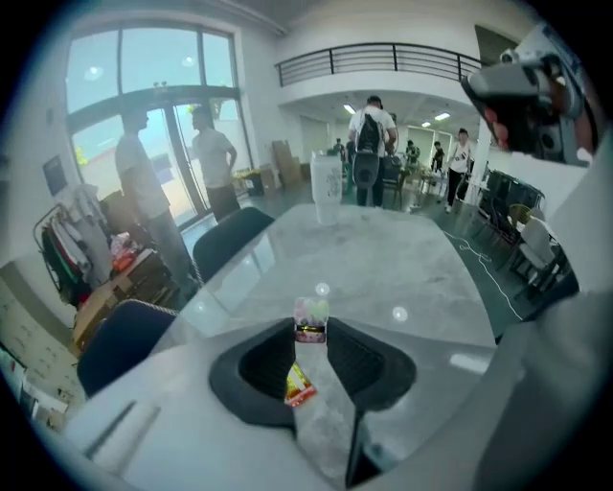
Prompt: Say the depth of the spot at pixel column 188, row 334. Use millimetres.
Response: It's about 221 millimetres away.

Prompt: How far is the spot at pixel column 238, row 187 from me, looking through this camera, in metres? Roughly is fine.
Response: It's roughly 3.21 metres from the lens.

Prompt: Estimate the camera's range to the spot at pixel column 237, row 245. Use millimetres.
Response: Somewhere near 435 millimetres.

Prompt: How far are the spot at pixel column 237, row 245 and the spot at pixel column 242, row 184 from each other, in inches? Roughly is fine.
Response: Best guess: 140 inches.

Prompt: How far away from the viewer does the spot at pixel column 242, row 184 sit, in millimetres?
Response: Roughly 3283 millimetres from the viewpoint.

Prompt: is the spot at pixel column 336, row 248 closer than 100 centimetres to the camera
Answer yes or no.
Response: yes

